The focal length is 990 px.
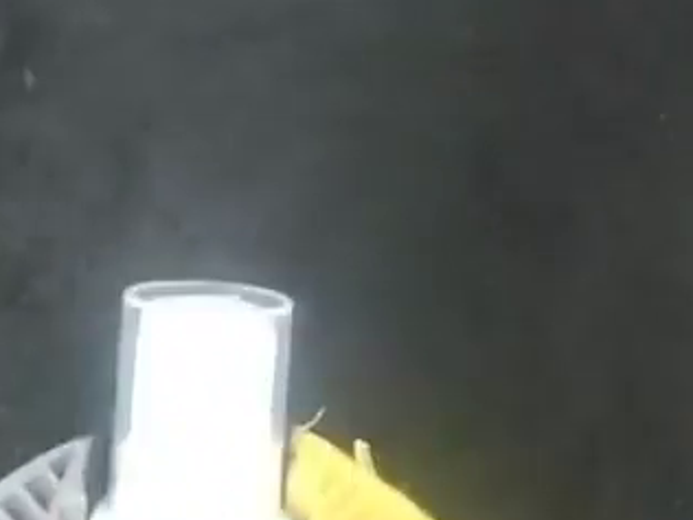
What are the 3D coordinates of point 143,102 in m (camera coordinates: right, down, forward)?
(-0.026, -0.020, 0.128)

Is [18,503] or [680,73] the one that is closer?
[18,503]

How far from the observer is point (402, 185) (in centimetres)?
13.9

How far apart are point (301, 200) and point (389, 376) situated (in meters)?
0.028

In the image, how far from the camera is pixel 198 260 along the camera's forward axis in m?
0.132

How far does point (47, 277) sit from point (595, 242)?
0.078 meters

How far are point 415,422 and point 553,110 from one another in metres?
0.048

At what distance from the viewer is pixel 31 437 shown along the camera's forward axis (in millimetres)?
127

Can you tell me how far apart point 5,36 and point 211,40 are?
0.085 ft

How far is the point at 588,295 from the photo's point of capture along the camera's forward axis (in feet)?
0.488

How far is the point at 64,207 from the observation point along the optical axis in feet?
0.415

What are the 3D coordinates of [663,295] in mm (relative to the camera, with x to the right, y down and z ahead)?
(47, 5, 152)

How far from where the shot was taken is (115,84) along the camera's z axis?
0.417 feet

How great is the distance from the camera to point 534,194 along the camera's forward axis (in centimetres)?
14.5

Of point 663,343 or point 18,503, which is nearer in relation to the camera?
point 18,503

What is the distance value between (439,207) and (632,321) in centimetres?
3.5

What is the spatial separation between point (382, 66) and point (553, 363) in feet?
0.163

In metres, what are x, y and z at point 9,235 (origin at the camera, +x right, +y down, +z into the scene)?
(-0.043, -0.003, 0.125)

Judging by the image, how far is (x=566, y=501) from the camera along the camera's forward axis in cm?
15.1

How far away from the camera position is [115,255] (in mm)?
129
